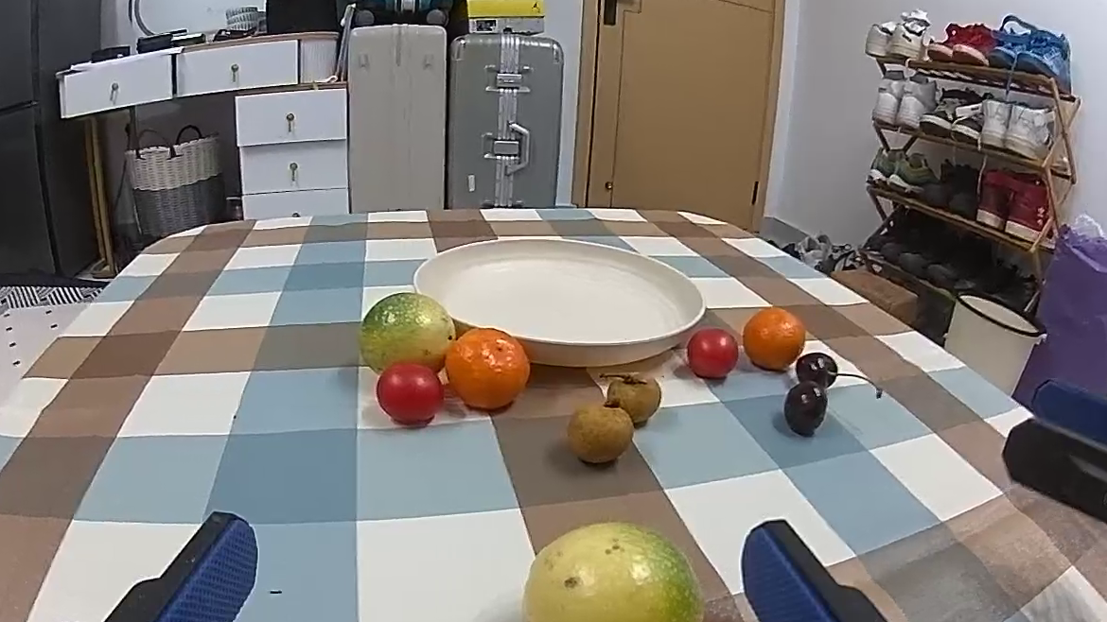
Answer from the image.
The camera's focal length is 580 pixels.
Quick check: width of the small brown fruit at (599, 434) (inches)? 1.1 in
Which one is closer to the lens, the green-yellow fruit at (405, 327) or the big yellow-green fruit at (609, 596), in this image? The big yellow-green fruit
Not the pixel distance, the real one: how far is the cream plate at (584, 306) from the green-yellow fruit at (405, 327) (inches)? 6.6 in
